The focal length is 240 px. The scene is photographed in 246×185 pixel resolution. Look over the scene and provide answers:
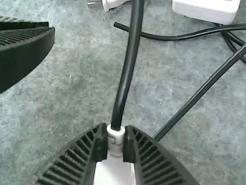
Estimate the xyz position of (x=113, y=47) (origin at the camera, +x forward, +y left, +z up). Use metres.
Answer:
(0.215, 0.008, 0.041)

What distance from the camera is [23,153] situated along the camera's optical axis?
0.19 m

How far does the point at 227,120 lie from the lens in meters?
0.17

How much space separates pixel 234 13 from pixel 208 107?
71mm

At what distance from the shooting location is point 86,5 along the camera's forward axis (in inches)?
9.55

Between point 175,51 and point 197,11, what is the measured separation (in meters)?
0.04

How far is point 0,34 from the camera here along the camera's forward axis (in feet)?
0.40

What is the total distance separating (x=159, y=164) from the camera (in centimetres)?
9.8

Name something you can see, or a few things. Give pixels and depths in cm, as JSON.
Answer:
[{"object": "held plug", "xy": [116, 166], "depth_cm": 13.2}]

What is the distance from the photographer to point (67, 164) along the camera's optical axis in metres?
0.10

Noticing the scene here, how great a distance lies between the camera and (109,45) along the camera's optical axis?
0.714ft

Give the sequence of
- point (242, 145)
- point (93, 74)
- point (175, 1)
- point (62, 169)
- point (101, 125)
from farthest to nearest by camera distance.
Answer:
point (93, 74) > point (175, 1) > point (242, 145) > point (101, 125) > point (62, 169)

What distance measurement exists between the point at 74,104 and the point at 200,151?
10.7cm

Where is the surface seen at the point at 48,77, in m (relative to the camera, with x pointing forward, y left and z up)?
(0.217, 0.067, 0.014)

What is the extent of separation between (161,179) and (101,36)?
0.16 metres

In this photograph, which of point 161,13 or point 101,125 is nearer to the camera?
point 101,125

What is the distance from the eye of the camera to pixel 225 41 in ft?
0.64

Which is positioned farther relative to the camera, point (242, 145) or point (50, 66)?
point (50, 66)
